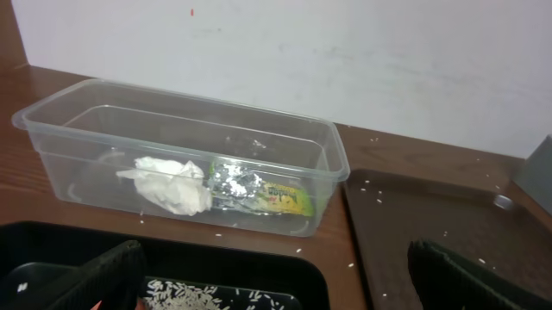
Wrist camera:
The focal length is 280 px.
State the distance between the gripper fingertips and the black tray at (45, 248).

244 mm

